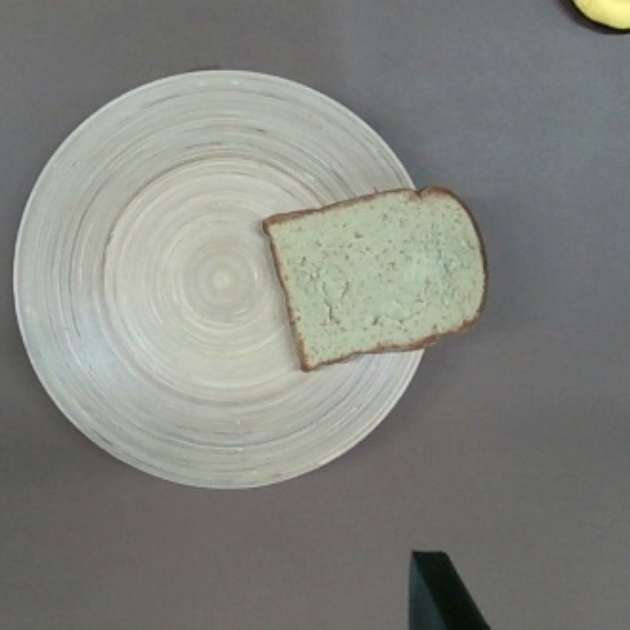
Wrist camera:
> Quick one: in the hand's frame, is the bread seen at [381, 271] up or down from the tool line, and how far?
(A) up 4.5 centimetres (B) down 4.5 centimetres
A
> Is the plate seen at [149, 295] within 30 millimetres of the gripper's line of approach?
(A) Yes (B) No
B
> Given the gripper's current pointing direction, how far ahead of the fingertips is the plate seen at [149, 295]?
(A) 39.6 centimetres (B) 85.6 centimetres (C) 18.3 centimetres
A
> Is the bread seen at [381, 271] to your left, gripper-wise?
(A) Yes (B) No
B
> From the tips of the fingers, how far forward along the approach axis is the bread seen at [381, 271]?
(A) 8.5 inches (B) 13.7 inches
B
